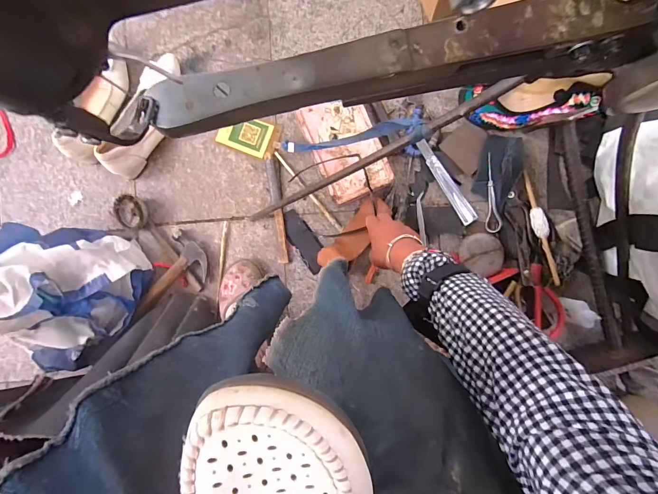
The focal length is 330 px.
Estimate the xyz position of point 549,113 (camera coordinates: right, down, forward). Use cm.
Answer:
(37.0, -22.5, 56.2)

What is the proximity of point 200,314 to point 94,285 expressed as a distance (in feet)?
0.57

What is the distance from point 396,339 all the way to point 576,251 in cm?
46.0

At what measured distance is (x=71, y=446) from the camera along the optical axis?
0.22m

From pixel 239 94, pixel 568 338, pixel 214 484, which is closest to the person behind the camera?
pixel 214 484

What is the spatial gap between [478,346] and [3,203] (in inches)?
35.03

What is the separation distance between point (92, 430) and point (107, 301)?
1.385 feet

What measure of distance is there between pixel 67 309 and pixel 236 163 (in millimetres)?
381

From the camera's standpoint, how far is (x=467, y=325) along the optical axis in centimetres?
30.9

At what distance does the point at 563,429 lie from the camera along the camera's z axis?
20.7 centimetres

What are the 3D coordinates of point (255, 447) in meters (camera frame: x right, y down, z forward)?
(-0.033, 0.091, 0.151)

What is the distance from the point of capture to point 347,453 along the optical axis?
0.17 metres

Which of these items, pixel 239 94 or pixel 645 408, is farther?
pixel 645 408

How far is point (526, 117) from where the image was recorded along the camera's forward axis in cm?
57.6

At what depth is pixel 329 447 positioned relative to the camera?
0.518 feet

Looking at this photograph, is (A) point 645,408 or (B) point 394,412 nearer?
(B) point 394,412

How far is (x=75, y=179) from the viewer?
0.66 meters

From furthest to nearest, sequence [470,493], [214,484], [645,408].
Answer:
[645,408] → [470,493] → [214,484]

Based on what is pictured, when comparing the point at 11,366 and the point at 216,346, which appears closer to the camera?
the point at 216,346

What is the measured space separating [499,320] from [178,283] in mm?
556

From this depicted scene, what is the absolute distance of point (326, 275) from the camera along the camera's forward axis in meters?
0.39

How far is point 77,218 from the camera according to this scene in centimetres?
65.7

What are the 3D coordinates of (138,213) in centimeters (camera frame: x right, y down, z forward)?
(-35.3, -6.3, 62.0)
